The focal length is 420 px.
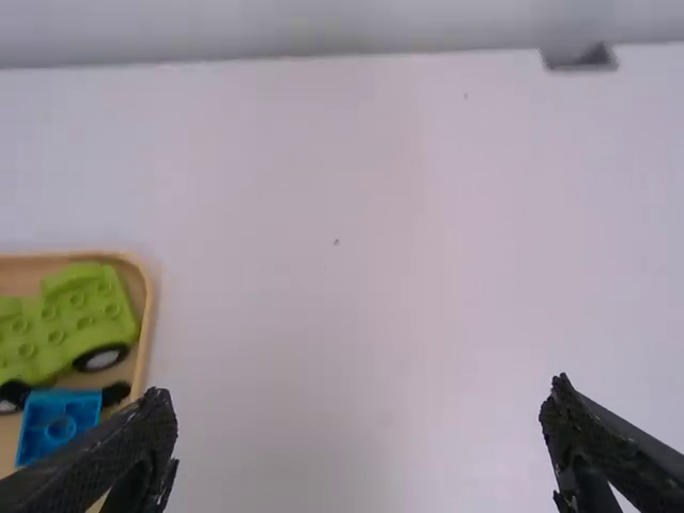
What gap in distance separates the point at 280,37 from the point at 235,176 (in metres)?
0.151

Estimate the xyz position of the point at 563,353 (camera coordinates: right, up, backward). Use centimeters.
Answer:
(13.4, -5.8, -26.1)

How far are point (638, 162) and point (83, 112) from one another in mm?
435

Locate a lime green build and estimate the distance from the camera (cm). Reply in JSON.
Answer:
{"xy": [92, 310], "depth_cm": 24.1}

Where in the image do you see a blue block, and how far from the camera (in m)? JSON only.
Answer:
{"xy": [58, 424], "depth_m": 0.216}

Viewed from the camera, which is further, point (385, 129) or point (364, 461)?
point (385, 129)

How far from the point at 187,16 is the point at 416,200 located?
0.246m

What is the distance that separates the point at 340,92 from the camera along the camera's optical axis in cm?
34.0

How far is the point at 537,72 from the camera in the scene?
13.97 inches

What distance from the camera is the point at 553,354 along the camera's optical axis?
260 millimetres

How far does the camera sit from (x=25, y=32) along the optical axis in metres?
0.344

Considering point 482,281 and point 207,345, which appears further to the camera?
point 482,281

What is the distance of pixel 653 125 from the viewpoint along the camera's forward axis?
33.5cm

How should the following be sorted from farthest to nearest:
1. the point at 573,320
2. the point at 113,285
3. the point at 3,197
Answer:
1. the point at 3,197
2. the point at 573,320
3. the point at 113,285

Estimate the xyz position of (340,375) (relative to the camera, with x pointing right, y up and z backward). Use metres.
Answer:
(-0.007, -0.069, -0.252)

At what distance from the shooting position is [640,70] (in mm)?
360

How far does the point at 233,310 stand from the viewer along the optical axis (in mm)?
266

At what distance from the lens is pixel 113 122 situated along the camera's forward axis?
32.3 cm

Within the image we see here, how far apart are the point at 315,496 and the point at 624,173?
313 mm
